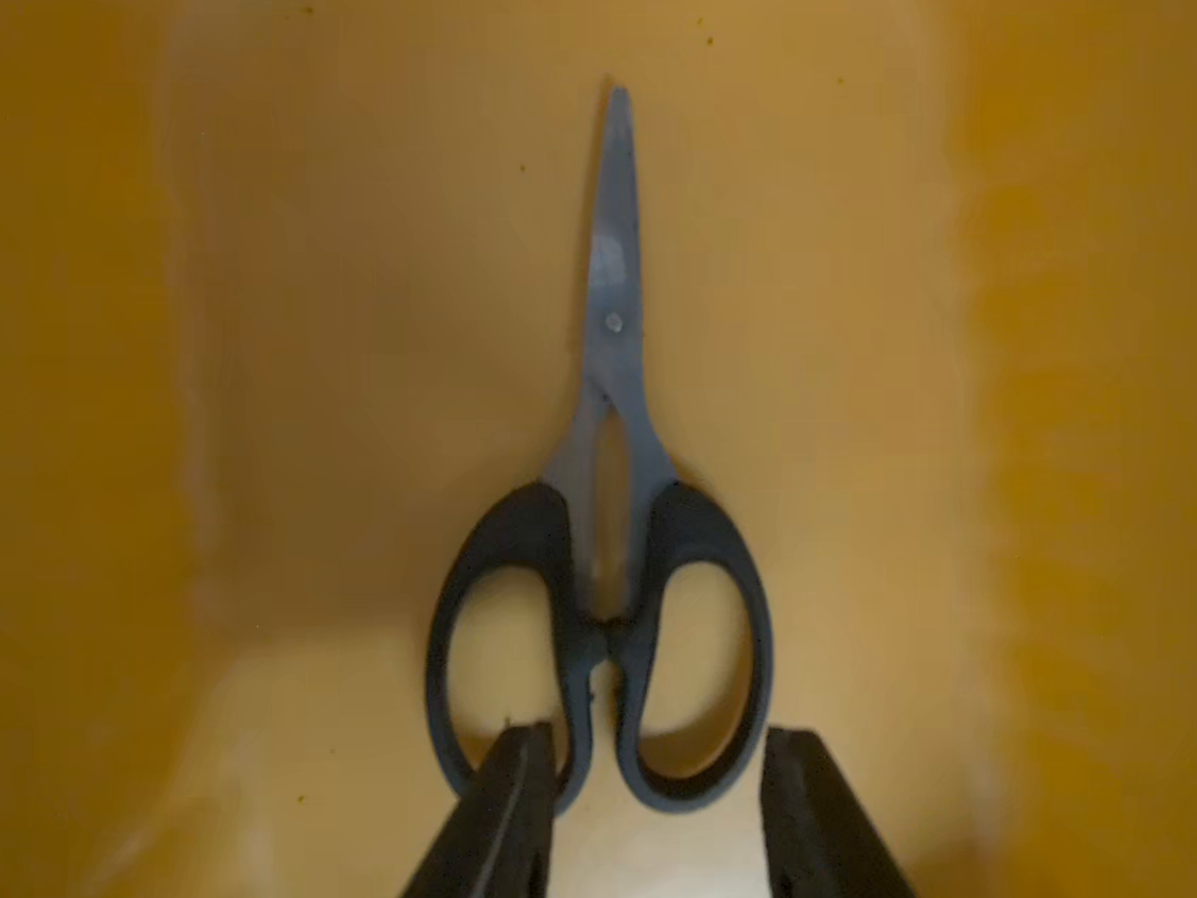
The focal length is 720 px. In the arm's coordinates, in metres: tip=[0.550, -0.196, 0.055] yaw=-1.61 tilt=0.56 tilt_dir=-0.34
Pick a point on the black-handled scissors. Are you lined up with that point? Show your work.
Black-handled scissors: pixel (535, 534)
Going straight down, the gripper lands at: (619, 669)
Offset right in the picture ≈ -0.015 m
Offset up in the picture ≈ 0.023 m
Picture right, in the arm's axes = (cos(yaw), sin(yaw)) = (cos(-1.61), sin(-1.61)) = (-0.039, -0.999)
Picture up, in the arm's axes = (-sin(yaw), cos(yaw)) = (0.999, -0.039)
Move = offset right × picture right + offset up × picture up = -0.015 × (-0.039, -0.999) + 0.023 × (0.999, -0.039) = (0.024, 0.014) m
Goal = tip + move = (0.550, -0.196) + (0.024, 0.014) = (0.574, -0.182) m
Distance to move = √(0.024² + 0.014²) = 0.028 m
Lined up (within 0.02 m)? 0.028 ≥ 0.02, so no
